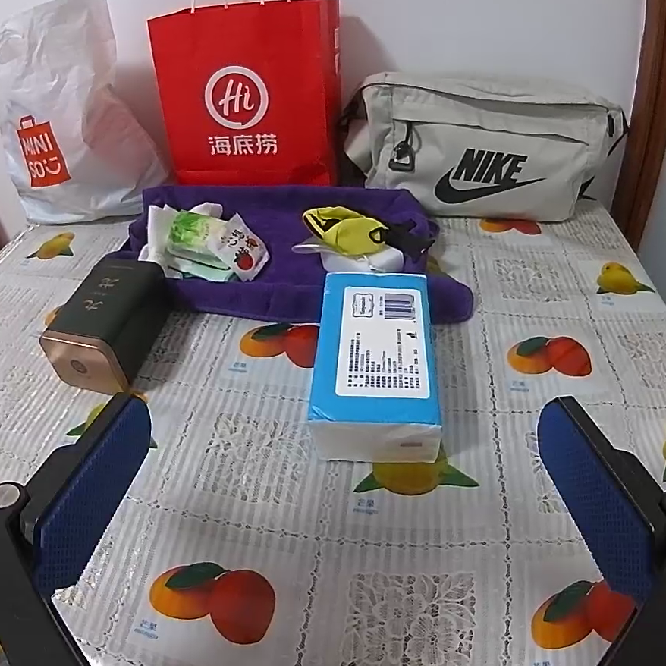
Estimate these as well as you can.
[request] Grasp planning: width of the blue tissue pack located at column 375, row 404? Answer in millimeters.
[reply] ~86 mm
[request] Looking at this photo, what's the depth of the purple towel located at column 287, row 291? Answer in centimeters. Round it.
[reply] ~43 cm
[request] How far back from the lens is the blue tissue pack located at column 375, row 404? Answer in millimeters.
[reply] ~299 mm
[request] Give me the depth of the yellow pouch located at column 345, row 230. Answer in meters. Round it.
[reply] ~0.46 m
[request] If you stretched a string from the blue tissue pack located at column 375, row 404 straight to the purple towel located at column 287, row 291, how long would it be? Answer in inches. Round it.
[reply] ~7 in
